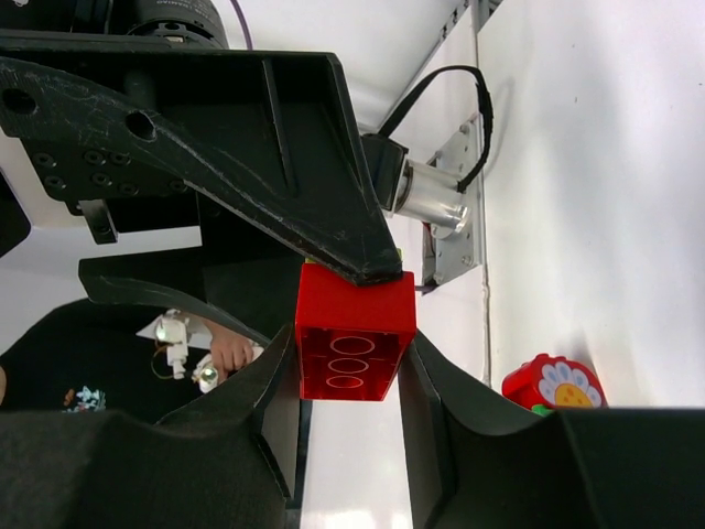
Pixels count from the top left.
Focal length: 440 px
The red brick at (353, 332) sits 11.1 cm from the camera.
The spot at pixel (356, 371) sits 13.7 cm from the camera.
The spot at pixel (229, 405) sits 8.0 cm from the camera.
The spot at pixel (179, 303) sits 18.8 cm from the camera.
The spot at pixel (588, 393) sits 29.6 cm from the camera.
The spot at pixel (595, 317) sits 32.2 cm from the camera.
